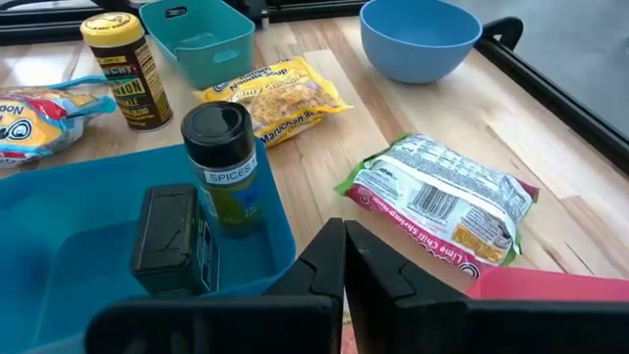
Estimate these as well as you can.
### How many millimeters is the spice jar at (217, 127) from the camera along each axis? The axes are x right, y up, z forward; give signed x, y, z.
(-60, 32, 199)

